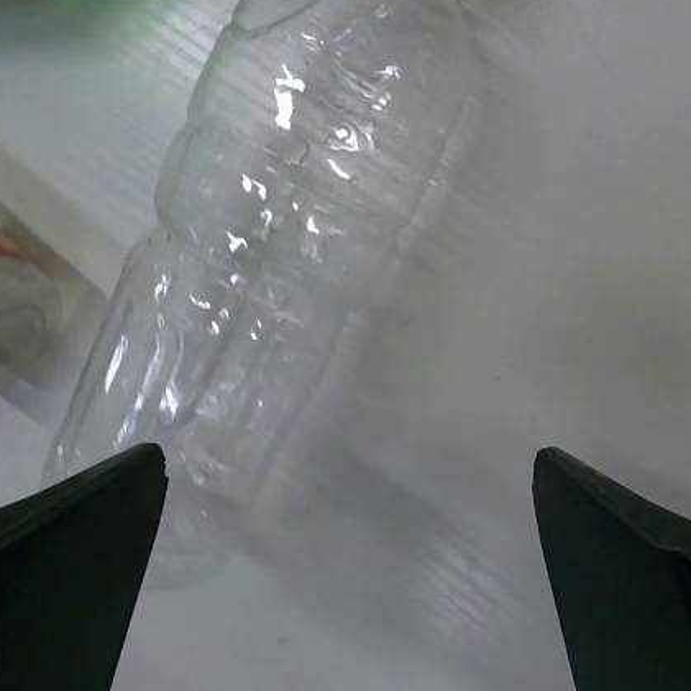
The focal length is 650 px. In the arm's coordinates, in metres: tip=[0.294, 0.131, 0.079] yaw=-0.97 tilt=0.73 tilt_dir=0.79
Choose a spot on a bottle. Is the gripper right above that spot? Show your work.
Bottle: pixel (329, 96)
Spot straight below the gripper: (387, 407)
Offset right in the picture: about -0.018 m
Offset up in the picture: about 0.096 m
Picture right, in the arm's axes = (cos(yaw), sin(yaw)) = (cos(-0.97), sin(-0.97)) = (0.565, -0.825)
Picture up, in the arm's axes = (-sin(yaw), cos(yaw)) = (0.825, 0.565)
Move = offset right * picture right + offset up * picture up = -0.018 * (0.565, -0.825) + 0.096 * (0.825, 0.565) = (0.069, 0.069) m
Goal = tip + move = (0.294, 0.131) + (0.069, 0.069) = (0.363, 0.200) m
Distance to move = sqrt(0.069^2 + 0.069^2) = 0.098 m
Lined up (within 0.02 m)? 0.098 >= 0.02, so no
